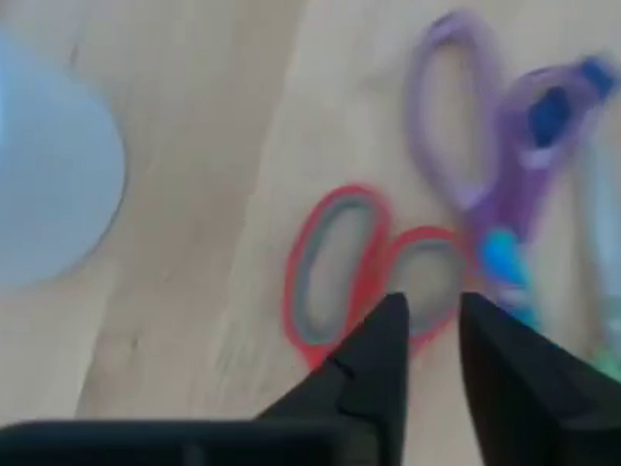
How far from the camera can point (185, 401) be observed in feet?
0.71

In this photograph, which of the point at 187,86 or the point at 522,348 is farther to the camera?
the point at 187,86

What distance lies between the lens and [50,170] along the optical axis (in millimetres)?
194

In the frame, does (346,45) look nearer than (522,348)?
No

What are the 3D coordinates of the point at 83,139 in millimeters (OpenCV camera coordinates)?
(-86, -36, 209)

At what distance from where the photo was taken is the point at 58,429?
38 mm

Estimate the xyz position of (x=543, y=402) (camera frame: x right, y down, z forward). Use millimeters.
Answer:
(29, 21, 58)

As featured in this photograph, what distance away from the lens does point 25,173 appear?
0.604ft

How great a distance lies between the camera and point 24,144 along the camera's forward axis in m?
0.18

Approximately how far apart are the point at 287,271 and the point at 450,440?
9.5 cm

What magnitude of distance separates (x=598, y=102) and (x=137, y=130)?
0.649 ft

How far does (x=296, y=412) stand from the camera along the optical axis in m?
0.06

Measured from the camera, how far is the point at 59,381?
22.6 centimetres

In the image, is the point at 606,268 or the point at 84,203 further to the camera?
the point at 84,203

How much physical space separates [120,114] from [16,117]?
0.196 ft

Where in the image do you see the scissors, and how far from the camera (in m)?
[400,264], 0.205 m

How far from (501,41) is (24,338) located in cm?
23.9

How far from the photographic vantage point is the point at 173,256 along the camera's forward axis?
22.3 centimetres
